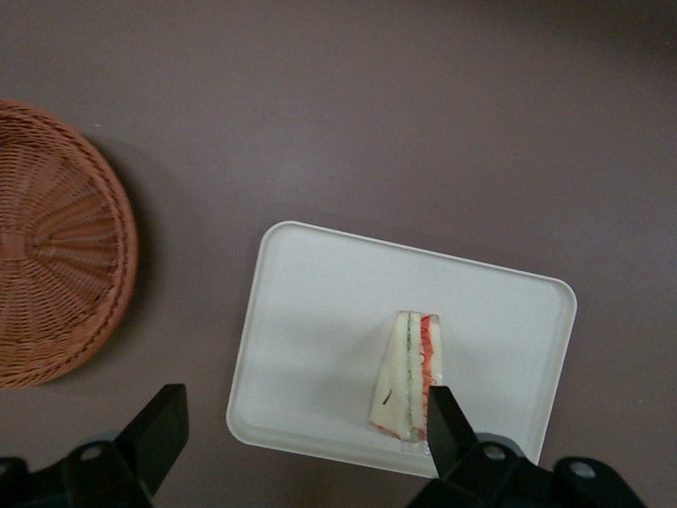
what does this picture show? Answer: it's a top-down view of a wrapped sandwich on a white tray, with a woven basket off to the left and black gripper fingers at the bottom.
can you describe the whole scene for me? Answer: a white rectangular tray sits on a plain grayish-brown surface with a wrapped sandwich on it. a round reddish-brown wicker basket is partly in view on the left. two black gripper fingers poke in from the bottom edge.
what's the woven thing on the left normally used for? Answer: holding things like bread or fruit
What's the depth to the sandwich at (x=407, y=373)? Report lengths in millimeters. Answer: Approximately 451 millimeters.
